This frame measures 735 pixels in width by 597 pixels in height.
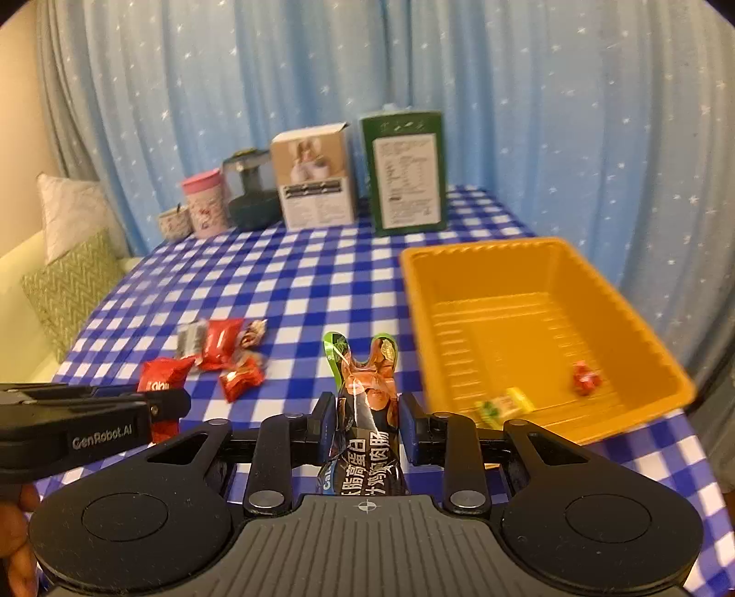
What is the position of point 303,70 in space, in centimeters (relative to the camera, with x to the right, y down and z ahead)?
(-16.8, -66.3, 73.6)

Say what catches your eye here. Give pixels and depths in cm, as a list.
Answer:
- orange bin [528,248]: 38.2 cm
- dark sausage pouch [367,404]: 13.3 cm
- small yellow-green candy [505,404]: 26.9 cm

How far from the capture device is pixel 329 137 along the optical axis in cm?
54.5

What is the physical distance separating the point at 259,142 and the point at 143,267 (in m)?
0.490

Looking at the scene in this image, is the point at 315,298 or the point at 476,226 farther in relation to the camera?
the point at 476,226

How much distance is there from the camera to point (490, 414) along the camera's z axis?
0.869 feet

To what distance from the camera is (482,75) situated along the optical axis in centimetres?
63.7

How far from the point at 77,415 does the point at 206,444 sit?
0.055 metres

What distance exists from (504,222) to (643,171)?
54.4cm

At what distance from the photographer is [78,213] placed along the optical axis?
0.972 metres

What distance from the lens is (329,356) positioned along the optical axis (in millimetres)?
165

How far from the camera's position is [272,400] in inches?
12.71

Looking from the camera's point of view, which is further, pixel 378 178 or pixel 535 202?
pixel 535 202

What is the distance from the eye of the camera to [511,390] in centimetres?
28.2

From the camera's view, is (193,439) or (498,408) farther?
(498,408)

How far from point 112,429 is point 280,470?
0.077m

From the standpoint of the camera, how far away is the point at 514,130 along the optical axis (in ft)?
2.265

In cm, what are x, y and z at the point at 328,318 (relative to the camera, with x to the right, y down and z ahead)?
(-4.6, 0.0, 41.6)
